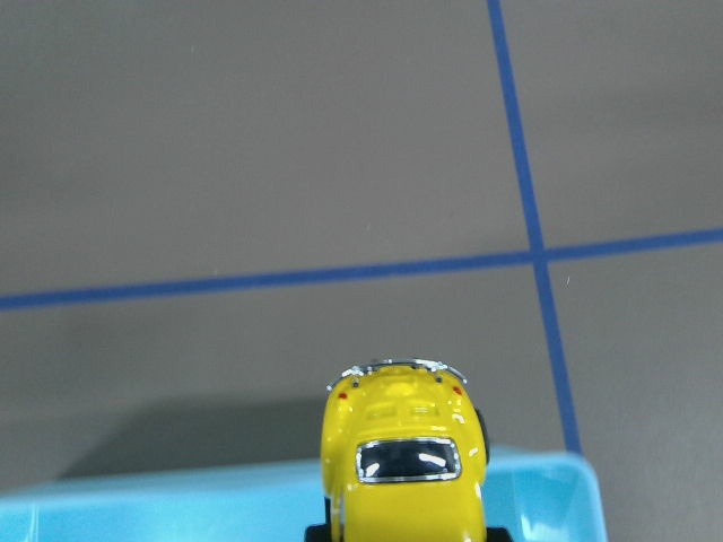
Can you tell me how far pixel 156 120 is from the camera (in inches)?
15.31

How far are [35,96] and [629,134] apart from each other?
0.445 meters

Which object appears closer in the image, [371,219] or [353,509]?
[353,509]

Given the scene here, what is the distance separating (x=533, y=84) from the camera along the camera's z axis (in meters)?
0.397

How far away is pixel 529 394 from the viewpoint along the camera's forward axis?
1.145ft

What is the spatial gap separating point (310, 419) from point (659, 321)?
0.248 m

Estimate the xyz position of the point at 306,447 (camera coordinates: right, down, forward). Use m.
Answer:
(-0.036, 0.116, 0.339)

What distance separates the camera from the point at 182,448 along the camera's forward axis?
1.112ft

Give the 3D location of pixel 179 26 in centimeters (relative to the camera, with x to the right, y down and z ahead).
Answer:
(-14.2, -18.9, 40.4)

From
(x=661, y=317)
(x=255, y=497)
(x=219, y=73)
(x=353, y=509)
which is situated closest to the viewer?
(x=353, y=509)

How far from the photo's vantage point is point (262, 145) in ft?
1.266

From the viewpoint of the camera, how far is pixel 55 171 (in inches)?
14.90

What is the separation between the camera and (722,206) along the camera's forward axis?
376 mm

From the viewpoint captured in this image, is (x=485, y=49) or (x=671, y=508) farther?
(x=485, y=49)

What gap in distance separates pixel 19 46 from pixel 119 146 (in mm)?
117

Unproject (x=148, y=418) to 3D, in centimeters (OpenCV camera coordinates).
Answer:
(-14.0, 9.8, 34.3)

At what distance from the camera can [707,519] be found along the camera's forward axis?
0.335 meters

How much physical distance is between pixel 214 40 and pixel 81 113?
0.373 ft

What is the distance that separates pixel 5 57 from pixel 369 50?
279 millimetres

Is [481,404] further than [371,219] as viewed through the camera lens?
No

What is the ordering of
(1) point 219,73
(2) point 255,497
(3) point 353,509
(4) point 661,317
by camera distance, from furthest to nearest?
1. (1) point 219,73
2. (4) point 661,317
3. (2) point 255,497
4. (3) point 353,509

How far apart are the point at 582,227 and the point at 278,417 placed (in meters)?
0.249

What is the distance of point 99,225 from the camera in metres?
0.372
